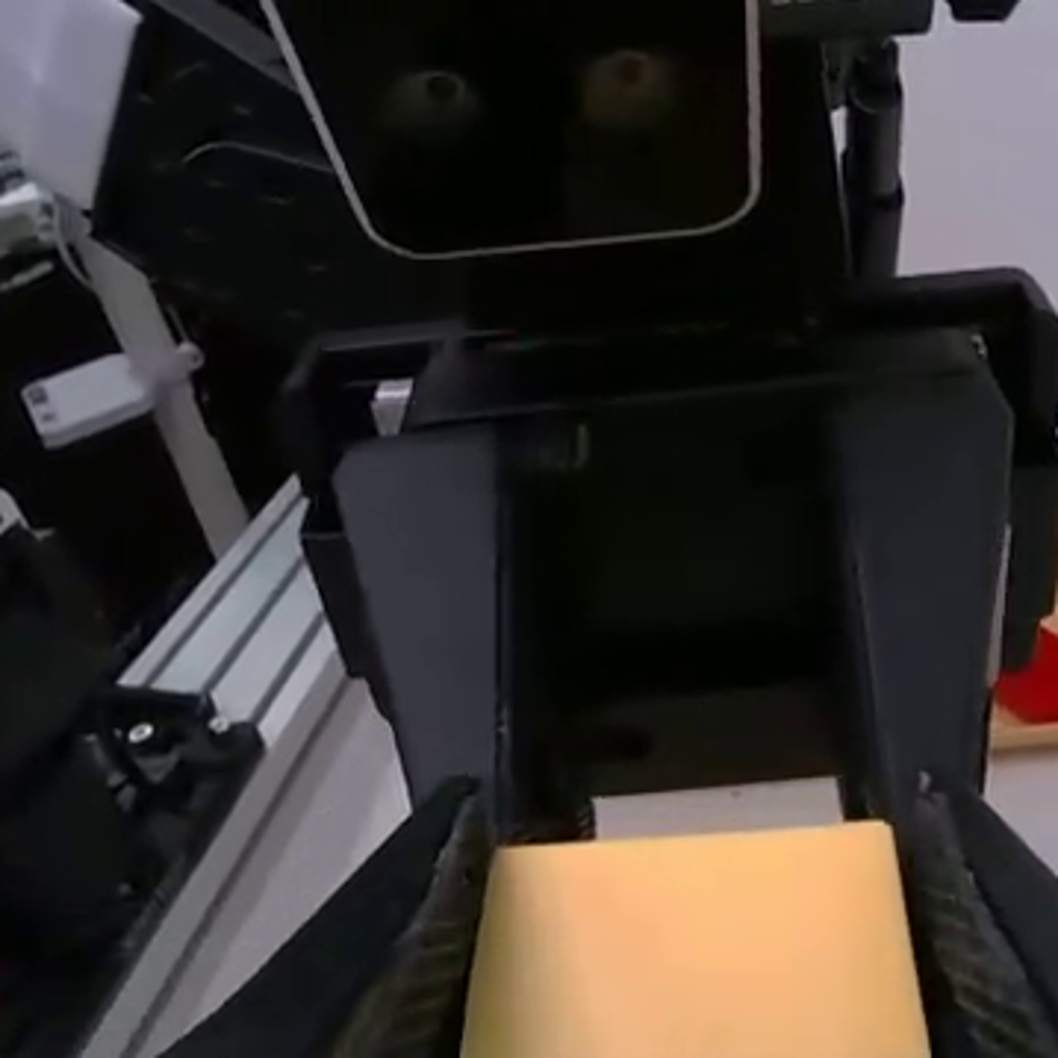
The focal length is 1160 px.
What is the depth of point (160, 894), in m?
0.45
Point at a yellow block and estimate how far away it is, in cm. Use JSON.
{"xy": [726, 968], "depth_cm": 8.2}
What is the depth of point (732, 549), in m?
0.15
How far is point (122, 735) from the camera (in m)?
0.52
